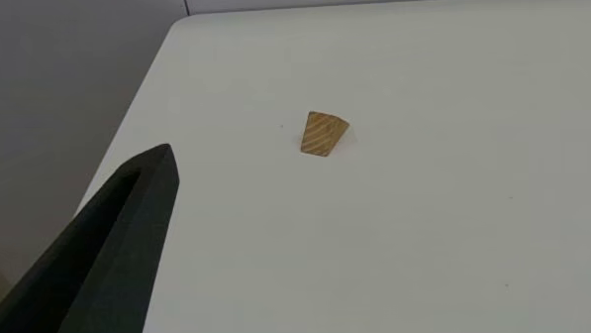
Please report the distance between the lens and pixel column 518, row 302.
around 380 mm
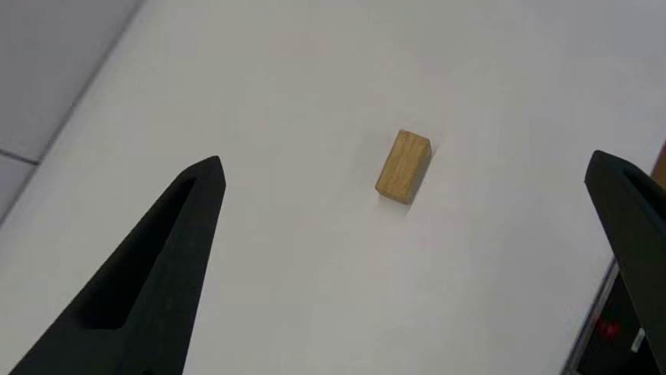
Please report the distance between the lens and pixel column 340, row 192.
around 479 mm
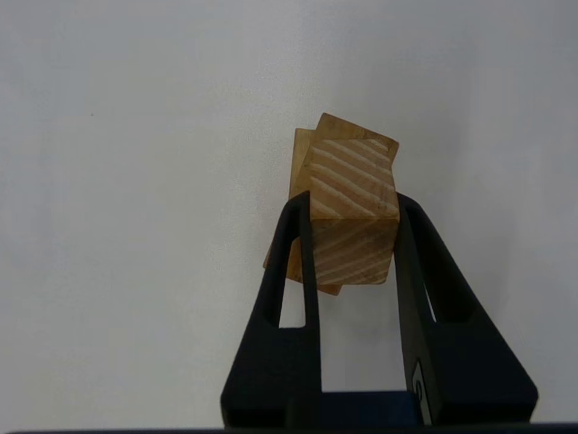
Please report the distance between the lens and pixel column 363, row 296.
around 178 mm
